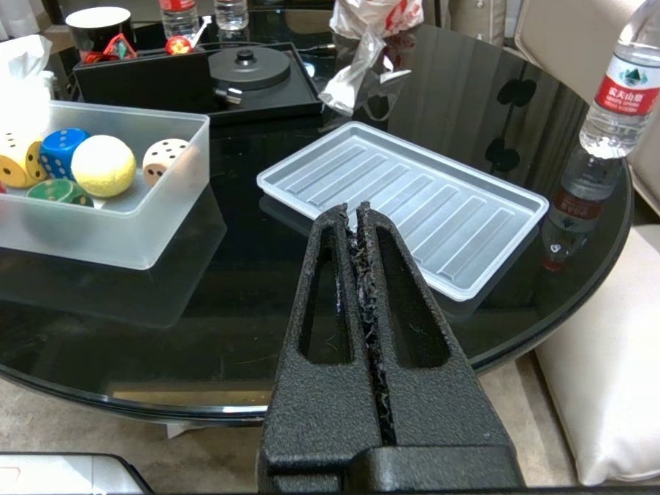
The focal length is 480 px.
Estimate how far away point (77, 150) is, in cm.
48.9
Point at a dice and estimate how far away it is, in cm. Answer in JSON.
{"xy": [60, 143], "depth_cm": 50.7}
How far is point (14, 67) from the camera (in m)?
0.592
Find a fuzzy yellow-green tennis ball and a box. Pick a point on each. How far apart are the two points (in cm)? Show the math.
Fuzzy yellow-green tennis ball: pixel (102, 159), depth ≈ 48.0 cm
Box: pixel (115, 234), depth ≈ 40.0 cm
Offset in the image plane ≈ 8.8 cm
Depth offset = 48.0 - 40.0 = 8.0 cm
Distance = √(offset in the image plane² + depth offset²) = √(8.8² + 8.0²) = 11.9 cm
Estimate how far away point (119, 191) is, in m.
0.497
